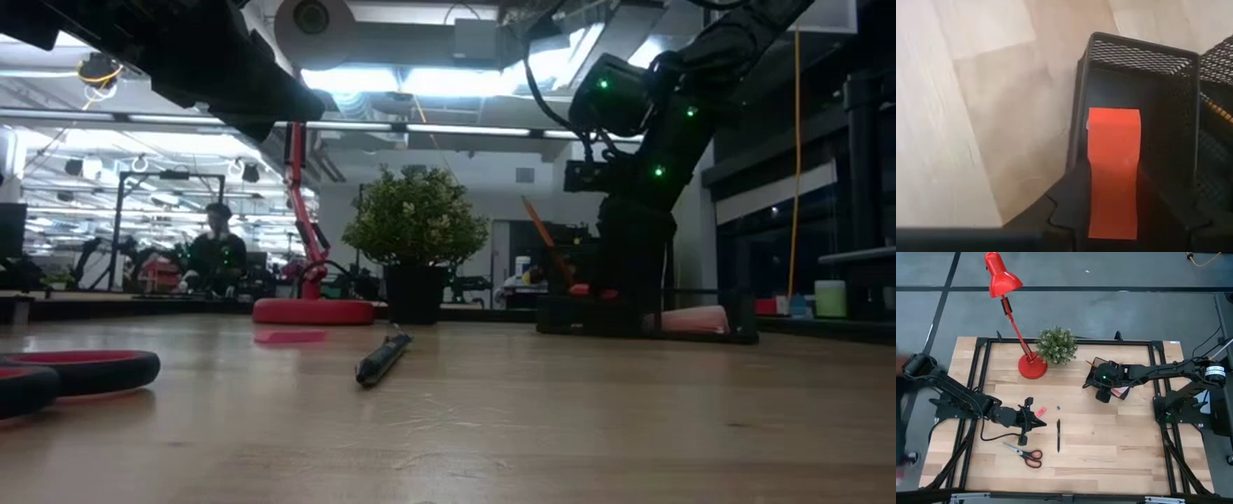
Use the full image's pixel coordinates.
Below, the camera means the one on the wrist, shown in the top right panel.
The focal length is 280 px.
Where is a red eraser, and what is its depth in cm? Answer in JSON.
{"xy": [1113, 174], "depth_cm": 9.7}
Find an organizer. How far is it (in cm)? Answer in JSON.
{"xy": [1155, 89], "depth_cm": 15.5}
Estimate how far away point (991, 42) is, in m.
0.150
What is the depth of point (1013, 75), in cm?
15.0
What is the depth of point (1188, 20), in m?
0.173
